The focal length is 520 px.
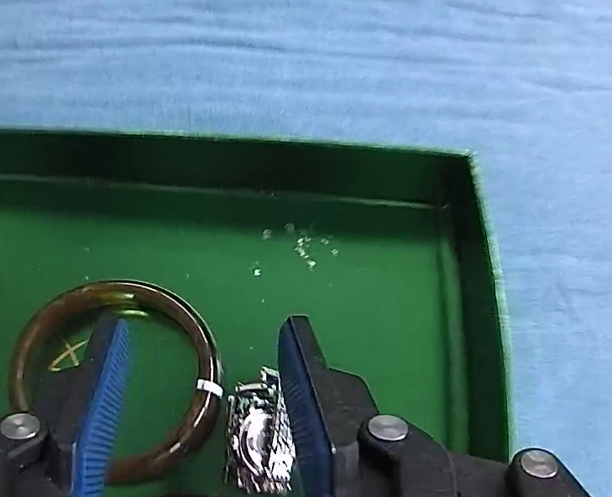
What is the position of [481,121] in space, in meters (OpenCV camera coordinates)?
(0.097, -0.066, 0.265)

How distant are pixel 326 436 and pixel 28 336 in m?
0.134

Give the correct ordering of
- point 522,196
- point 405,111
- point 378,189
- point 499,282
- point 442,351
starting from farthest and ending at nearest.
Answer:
point 405,111
point 522,196
point 378,189
point 442,351
point 499,282

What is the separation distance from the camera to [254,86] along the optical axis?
0.881 feet

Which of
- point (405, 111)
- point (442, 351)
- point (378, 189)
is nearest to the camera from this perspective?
point (442, 351)

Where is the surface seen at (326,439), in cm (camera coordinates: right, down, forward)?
(0.4, 3.0, 7.7)

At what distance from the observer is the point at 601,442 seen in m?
0.171

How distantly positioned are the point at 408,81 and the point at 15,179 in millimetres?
217

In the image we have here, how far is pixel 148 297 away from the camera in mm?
180

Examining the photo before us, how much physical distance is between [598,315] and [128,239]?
0.207 m

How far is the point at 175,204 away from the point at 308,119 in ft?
0.276

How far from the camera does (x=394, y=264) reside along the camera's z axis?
0.208m

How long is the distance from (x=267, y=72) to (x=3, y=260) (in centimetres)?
17.1

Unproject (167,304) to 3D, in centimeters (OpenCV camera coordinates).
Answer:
(-4.8, 2.0, 17.8)

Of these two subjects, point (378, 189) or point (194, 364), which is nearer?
point (194, 364)

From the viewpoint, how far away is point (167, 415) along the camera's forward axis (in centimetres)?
16.8

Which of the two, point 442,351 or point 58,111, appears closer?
point 442,351

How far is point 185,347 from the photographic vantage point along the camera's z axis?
0.600ft

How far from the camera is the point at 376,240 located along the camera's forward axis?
8.38 inches

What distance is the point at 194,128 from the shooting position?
0.246 metres

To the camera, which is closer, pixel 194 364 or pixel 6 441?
pixel 6 441

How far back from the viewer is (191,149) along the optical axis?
0.201 meters

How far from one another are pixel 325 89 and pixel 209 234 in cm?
11.3
